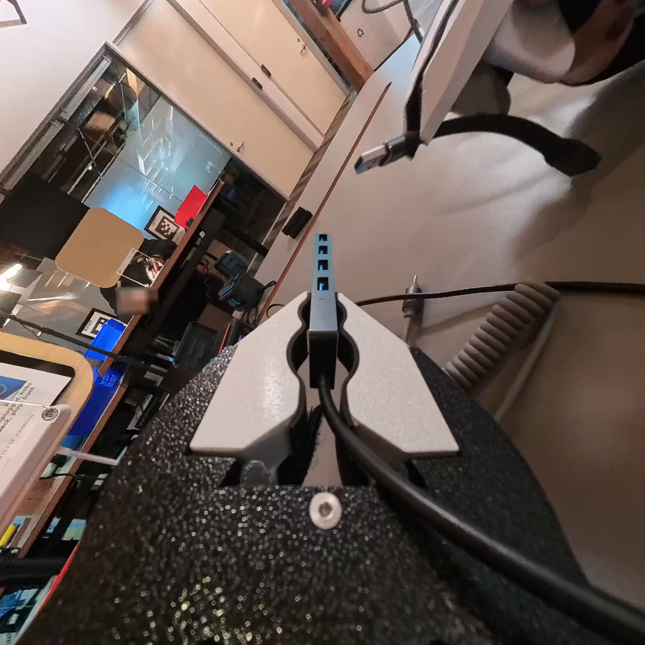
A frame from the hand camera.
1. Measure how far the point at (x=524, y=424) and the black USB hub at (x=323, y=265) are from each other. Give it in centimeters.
I get 12.0 centimeters.
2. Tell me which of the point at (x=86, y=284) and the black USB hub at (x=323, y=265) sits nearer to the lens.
Pretty sure it's the black USB hub at (x=323, y=265).
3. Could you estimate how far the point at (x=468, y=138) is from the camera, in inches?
That's 10.0 inches.
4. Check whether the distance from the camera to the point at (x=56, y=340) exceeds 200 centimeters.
Yes.
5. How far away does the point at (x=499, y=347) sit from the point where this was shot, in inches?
The depth is 5.2 inches.
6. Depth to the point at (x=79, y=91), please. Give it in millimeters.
Somewhere near 2829 millimeters.
